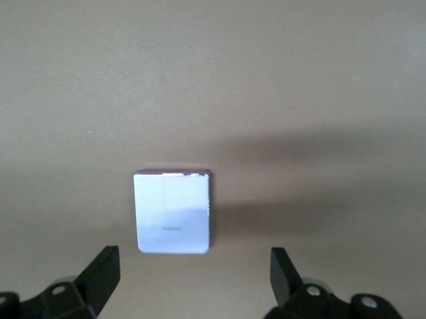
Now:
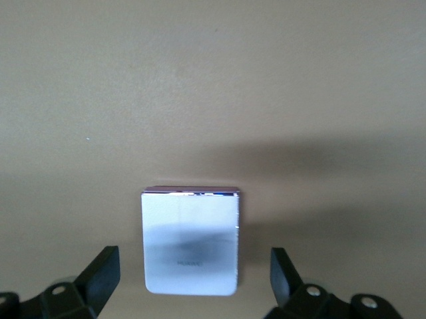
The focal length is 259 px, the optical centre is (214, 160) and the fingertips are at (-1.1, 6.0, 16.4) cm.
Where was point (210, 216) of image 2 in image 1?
[187, 192]
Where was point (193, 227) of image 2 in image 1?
[174, 200]
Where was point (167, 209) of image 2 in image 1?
[154, 187]
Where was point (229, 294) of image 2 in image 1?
[204, 252]
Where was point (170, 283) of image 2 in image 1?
[157, 244]
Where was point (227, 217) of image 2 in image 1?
[200, 192]
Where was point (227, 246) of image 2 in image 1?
[200, 214]
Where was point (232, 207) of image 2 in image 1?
[204, 185]
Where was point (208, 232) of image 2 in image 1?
[185, 204]
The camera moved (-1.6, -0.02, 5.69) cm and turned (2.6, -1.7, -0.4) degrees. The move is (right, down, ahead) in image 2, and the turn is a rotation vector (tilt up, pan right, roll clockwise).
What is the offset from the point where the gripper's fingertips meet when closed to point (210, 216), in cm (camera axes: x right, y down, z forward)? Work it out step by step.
Match in image 1: (187, 192)
Lens distortion: small
Corrected for the turn = (187, 192) rotated by (-2.6, 1.7, 0.4) degrees = (194, 204)
Shift in x = 194 - 210 = -16 px
Pixels from centre = 194 - 214 = -20 px
Depth = (focal length * move right - pixels from centre * move ahead) / shift = (259 * (-1.6) - (-20) * 5.69) / (-16) = (-414.4 - (-113.8)) / (-16) = -300.6 / (-16) = 18.8 cm
Right of the camera = (x - centre x) * depth / focal length = (210 - 214) * 18.8 / 259 = -0.3 cm
Down from the camera = (y - centre y) * depth / focal length = (216 - 160) * 18.8 / 259 = 4.1 cm
Offset = (right, down, depth) - fingertips = (-0.3, 4.1, 18.8) - (-1.1, 6.0, 16.4) = (0.8, -1.9, 2.4) cm
Would closing now pinch that exact spot? no
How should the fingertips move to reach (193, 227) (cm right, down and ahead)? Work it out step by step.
Match in image 1: (174, 200)
Lens distortion: small
Corrected for the turn = (174, 200) rotated by (-2.6, 1.7, 0.4) degrees = (181, 212)
Shift in y = 212 - 227 = -15 px
Pixels from centre = 212 - 160 = 52 px
Depth = (focal length * move down - pixels from centre * move ahead) / shift = (259 * (-0.02) - 52 * 5.69) / (-15) = (-5.18 - 295.88) / (-15) = -301.06 / (-15) = 20.1 cm
Right of the camera = (x - centre x) * depth / focal length = (193 - 214) * 20.1 / 259 = -1.6 cm
Down from the camera = (y - centre y) * depth / focal length = (227 - 160) * 20.1 / 259 = 5.2 cm
Offset = (right, down, depth) - fingertips = (-1.6, 5.2, 20.1) - (-1.1, 6.0, 16.4) = (-0.5, -0.8, 3.7) cm
Would closing now pinch that exact spot? no
